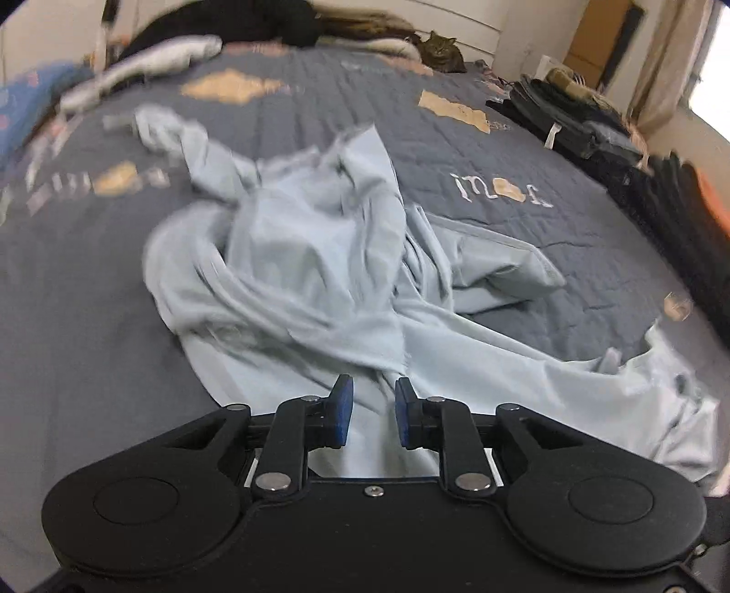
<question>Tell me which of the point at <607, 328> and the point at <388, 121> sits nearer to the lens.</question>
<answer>point at <607, 328></answer>
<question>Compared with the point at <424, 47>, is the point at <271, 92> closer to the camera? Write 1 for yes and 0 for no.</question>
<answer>1</answer>
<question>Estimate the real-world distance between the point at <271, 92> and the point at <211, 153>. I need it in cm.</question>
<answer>28.8</answer>
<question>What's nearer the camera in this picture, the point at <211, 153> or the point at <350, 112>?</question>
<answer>point at <211, 153></answer>
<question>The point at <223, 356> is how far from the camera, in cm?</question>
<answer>17.6</answer>
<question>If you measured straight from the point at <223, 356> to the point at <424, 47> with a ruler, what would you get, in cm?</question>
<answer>149.4</answer>
